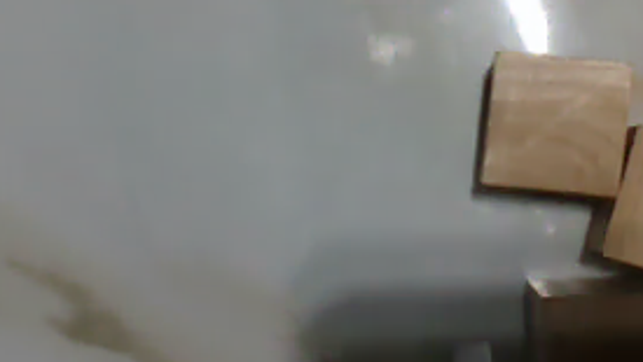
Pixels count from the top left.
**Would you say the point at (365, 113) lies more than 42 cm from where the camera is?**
no

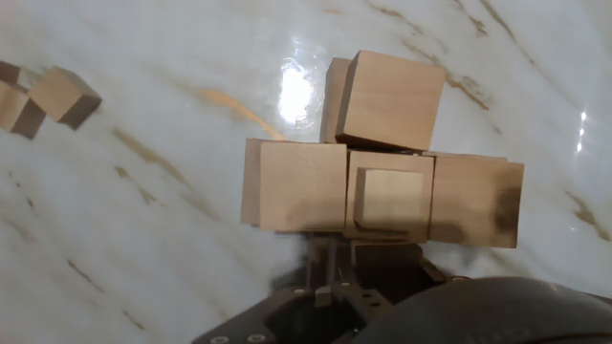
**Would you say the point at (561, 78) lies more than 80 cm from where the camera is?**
no

